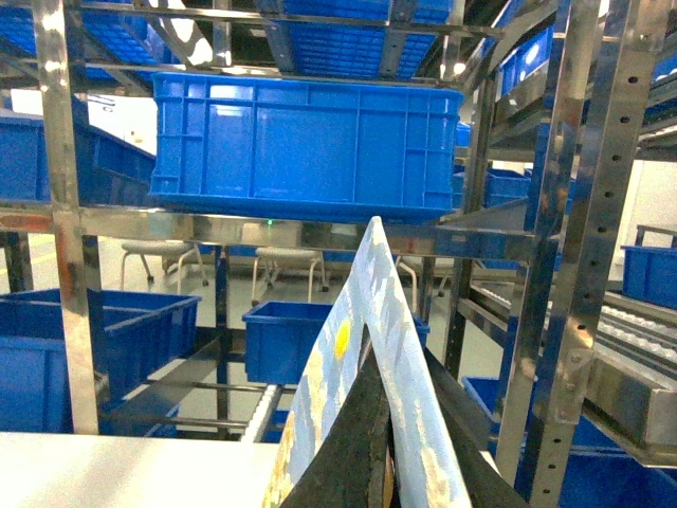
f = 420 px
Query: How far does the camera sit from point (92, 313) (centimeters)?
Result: The depth is 61.2 centimeters.
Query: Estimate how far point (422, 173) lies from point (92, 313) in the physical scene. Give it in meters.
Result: Straight line: 0.513 meters.
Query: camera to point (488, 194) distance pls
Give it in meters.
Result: 1.239 meters from the camera.
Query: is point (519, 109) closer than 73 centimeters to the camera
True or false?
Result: false
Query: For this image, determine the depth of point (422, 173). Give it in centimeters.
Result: I'd say 57.2 centimeters.
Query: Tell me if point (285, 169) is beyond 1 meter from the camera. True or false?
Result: false
